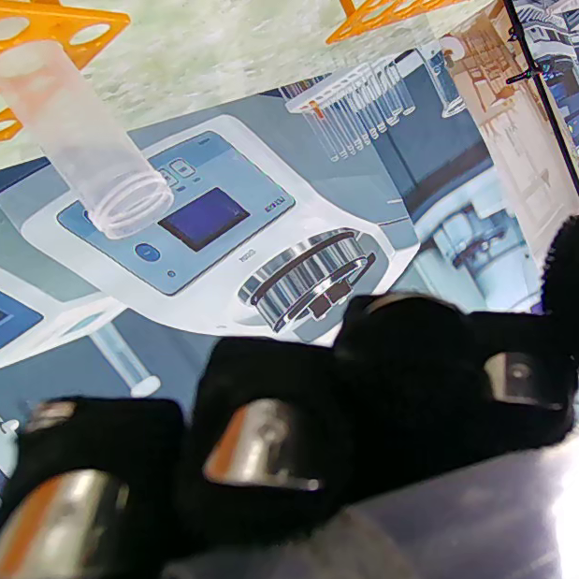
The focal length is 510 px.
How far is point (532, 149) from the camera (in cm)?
274.1
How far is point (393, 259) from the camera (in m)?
1.088
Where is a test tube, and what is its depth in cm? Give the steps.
Pixel: (115, 180)
Opposite edges: (49, 159), (109, 112)
Apparent size = √((109 - 49)² + (159 - 112)²) = 76 px
Actual size ≈ 2.8 cm
Depth = focal length × actual size / apparent size = 510 × 2.8 / 76 = 18.8 cm
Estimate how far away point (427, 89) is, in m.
1.217
